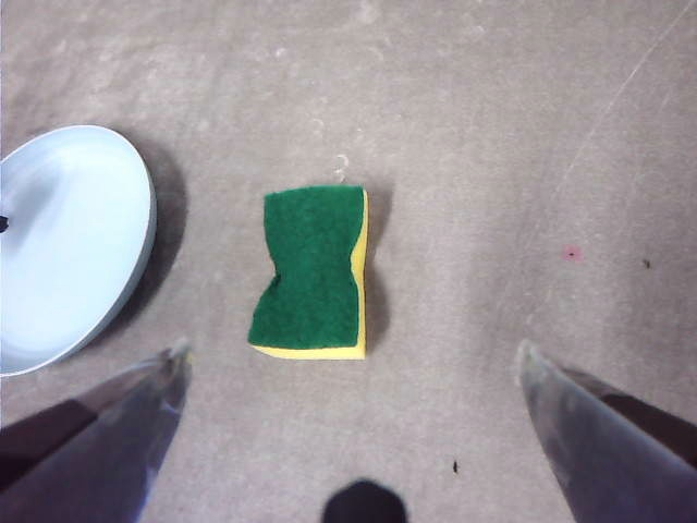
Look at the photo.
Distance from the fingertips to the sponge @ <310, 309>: 5.7 in.
